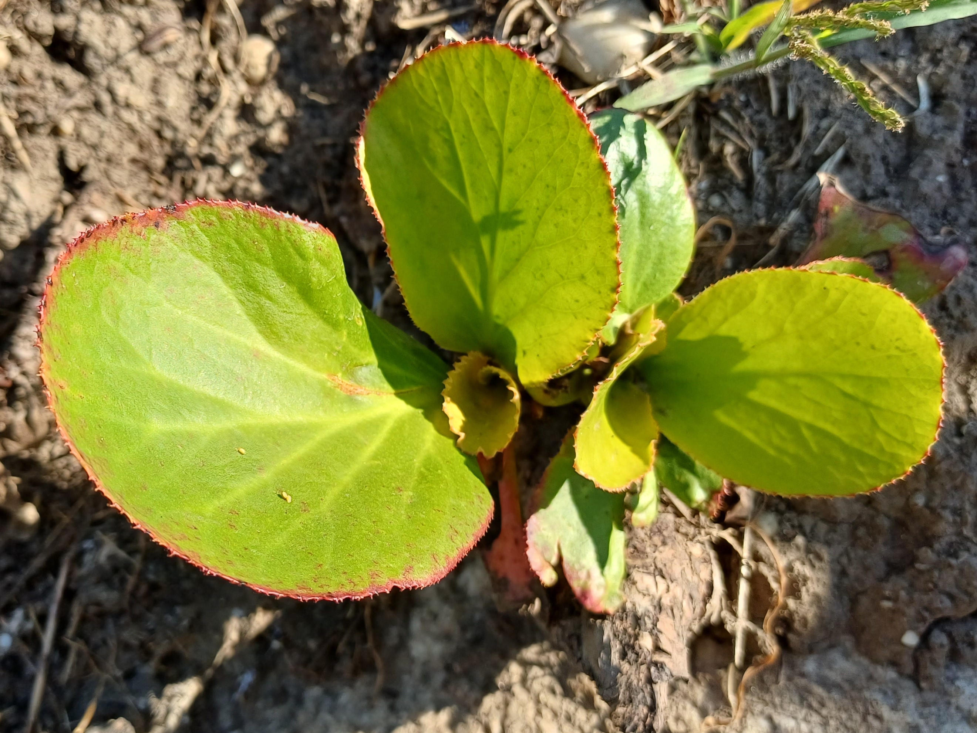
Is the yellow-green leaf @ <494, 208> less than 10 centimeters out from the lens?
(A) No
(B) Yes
(A)
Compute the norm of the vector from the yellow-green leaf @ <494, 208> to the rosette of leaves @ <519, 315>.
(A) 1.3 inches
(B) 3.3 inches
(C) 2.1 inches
(A)
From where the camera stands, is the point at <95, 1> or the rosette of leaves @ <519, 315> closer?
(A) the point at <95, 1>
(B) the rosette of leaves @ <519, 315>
(B)
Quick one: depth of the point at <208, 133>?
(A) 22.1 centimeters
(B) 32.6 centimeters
(B)
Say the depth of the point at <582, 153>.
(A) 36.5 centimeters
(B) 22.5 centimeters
(B)
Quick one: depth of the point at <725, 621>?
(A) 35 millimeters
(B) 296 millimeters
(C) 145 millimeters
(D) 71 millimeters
(B)
